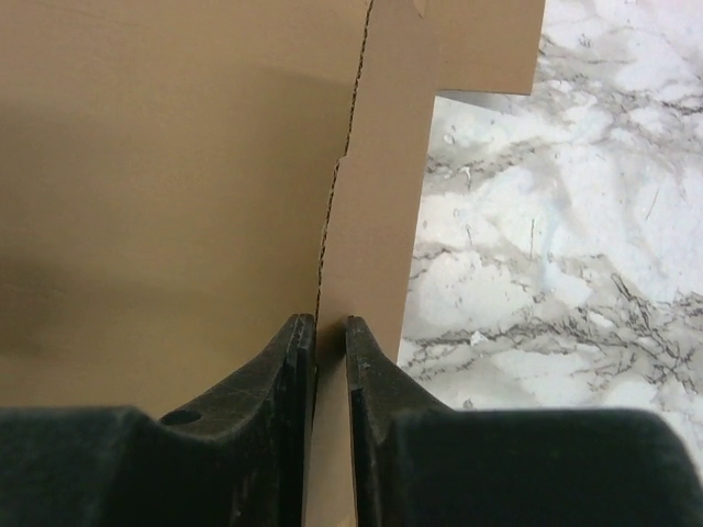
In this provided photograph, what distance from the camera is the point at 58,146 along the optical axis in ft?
0.696

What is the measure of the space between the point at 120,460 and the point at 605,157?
0.995 feet

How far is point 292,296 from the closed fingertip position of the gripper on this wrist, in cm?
9.1

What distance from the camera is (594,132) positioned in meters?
0.274

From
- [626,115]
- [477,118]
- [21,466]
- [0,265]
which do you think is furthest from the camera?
[626,115]

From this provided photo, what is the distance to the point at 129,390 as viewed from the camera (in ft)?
0.727

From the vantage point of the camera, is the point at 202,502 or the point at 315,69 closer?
the point at 202,502

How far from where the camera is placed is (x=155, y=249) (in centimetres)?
22.2

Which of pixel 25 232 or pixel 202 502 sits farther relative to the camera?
pixel 25 232

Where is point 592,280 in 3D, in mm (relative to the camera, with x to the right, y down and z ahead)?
(140, 10, 278)

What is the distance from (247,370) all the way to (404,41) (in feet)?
0.361

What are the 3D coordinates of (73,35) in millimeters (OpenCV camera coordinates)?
(-125, -103, 212)

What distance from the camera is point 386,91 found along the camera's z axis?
147mm

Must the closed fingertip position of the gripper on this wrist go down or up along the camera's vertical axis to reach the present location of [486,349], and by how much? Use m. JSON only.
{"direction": "down", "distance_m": 0.028}

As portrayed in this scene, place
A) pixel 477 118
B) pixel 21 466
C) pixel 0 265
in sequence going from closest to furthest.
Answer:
1. pixel 21 466
2. pixel 0 265
3. pixel 477 118

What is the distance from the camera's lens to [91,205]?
0.216 metres

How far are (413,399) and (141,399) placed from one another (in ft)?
0.601

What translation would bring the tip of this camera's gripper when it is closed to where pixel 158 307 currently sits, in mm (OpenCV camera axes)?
(-84, 1, 75)

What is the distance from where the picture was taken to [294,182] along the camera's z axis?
23.6 cm

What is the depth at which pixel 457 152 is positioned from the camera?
0.256 meters

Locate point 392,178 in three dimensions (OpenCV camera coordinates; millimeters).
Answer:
(13, -27, 153)

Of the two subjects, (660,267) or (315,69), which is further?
(660,267)

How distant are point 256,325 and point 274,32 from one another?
143 mm

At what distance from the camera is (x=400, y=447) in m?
0.032

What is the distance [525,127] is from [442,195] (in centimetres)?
6.3

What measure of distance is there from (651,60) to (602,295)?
0.142 meters

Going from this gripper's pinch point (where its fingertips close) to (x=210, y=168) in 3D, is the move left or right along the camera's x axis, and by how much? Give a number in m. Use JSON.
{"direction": "left", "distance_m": 0.061}
